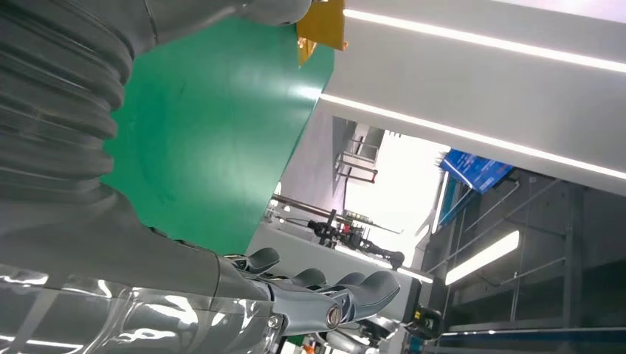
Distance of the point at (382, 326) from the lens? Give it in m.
1.66
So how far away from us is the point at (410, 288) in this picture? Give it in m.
1.50
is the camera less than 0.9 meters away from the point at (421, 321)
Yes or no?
no
